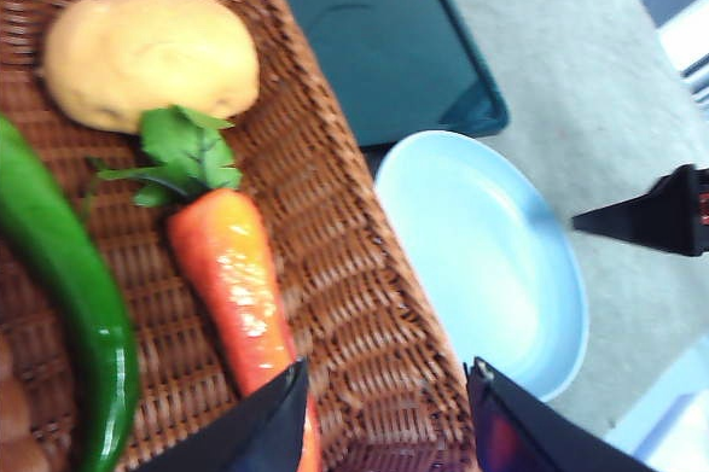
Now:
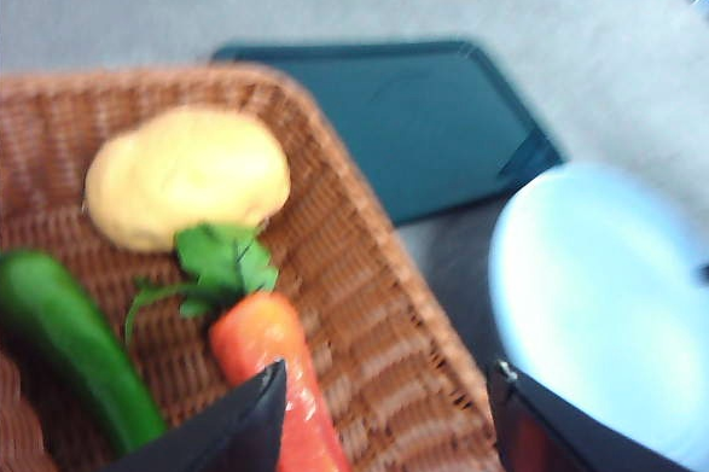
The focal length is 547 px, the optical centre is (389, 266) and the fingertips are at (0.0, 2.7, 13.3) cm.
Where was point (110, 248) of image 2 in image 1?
[62, 121]
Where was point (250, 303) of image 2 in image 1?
[216, 197]
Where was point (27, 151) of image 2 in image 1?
out of view
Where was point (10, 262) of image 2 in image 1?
out of view
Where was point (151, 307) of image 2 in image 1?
[104, 189]
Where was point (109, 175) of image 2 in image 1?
[75, 38]
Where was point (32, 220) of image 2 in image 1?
out of view
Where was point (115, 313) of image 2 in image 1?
[67, 190]
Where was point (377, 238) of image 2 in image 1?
[341, 155]
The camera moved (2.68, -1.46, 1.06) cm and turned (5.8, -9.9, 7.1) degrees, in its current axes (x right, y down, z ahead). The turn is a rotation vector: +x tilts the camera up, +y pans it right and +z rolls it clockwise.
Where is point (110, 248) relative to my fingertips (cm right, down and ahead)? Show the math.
Same point in image 1: (62, 121)
Lens distortion: small
With the camera's turn undone = (62, 121) rotated by (-5.8, 9.9, -7.1) degrees = (173, 220)
Parallax in x = 173 - 110 = 63 px
Pixels from centre = 173 - 389 = -216 px
Depth = (focal length * move right - pixels from centre * move ahead) / parallax = (547 * 2.68 - (-216) * 1.06) / 63 = (1465.96 - (-228.96)) / 63 = 1694.92 / 63 = 26.9 cm
Right of the camera = (x - centre x) * depth / focal length = (110 - 389) * 26.9 / 547 = -13.7 cm
Down from the camera = (y - centre y) * depth / focal length = (248 - 266) * 26.9 / 547 = -0.9 cm
Offset = (right, down, depth) - fingertips = (-13.7, -0.9, 26.9) - (0.0, 2.7, 13.3) = (-13.7, -3.6, 13.6) cm
Between the fingers? no
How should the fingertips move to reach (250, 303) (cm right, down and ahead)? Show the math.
Same point in image 1: (216, 197)
Lens distortion: small
With the camera's turn undone = (216, 197) rotated by (-5.8, 9.9, -7.1) degrees = (313, 269)
Parallax in x = 313 - 250 = 63 px
Pixels from centre = 313 - 389 = -76 px
Depth = (focal length * move right - pixels from centre * move ahead) / parallax = (547 * 2.68 - (-76) * 1.06) / 63 = (1465.96 - (-80.56)) / 63 = 1546.52 / 63 = 24.5 cm
Right of the camera = (x - centre x) * depth / focal length = (250 - 389) * 24.5 / 547 = -6.2 cm
Down from the camera = (y - centre y) * depth / focal length = (303 - 266) * 24.5 / 547 = 1.7 cm
Offset = (right, down, depth) - fingertips = (-6.2, 1.7, 24.5) - (0.0, 2.7, 13.3) = (-6.2, -1.0, 11.2) cm
Between the fingers? no
